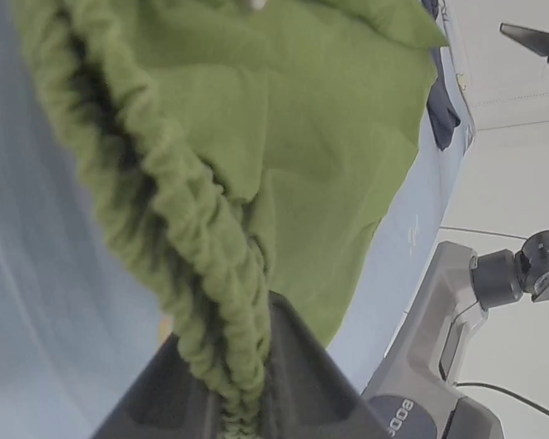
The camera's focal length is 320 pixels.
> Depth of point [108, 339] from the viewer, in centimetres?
Point [108, 339] sits about 9.8 cm away.
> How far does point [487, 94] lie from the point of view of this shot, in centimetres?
Around 77.3 cm.
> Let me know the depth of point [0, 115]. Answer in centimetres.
Somewhere near 6.5 cm.
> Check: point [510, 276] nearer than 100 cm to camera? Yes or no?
yes
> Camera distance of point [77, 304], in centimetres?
8.9 cm.
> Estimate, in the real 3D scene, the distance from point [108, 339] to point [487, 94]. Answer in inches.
It comes to 39.6 in.
